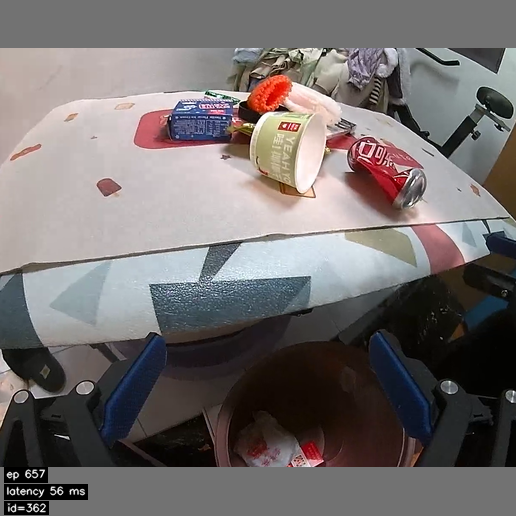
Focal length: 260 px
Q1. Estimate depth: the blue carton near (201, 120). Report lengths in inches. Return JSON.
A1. {"value_in": 11.8}

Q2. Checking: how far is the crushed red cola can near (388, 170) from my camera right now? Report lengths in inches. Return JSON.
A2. {"value_in": 10.2}

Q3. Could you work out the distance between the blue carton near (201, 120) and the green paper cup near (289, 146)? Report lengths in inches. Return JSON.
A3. {"value_in": 6.0}

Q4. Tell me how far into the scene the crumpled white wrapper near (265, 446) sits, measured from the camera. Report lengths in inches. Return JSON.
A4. {"value_in": 15.5}

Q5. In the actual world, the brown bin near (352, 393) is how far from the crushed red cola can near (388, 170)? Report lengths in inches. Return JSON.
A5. {"value_in": 13.4}

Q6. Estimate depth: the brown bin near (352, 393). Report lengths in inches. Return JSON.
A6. {"value_in": 14.4}

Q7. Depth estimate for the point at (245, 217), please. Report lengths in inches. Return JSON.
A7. {"value_in": 9.0}

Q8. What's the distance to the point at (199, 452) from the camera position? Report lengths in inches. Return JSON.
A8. {"value_in": 17.6}

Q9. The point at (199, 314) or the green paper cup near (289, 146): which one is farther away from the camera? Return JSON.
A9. {"value": "green paper cup near (289, 146)"}

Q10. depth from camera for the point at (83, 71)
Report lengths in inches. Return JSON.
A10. {"value_in": 27.3}

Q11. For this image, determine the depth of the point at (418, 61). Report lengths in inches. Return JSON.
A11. {"value_in": 40.3}

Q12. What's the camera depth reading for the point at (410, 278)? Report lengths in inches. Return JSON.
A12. {"value_in": 9.0}

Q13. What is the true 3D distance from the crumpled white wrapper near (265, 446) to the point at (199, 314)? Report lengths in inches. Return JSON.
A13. {"value_in": 15.2}

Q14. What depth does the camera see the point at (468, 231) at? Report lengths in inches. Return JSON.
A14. {"value_in": 11.6}

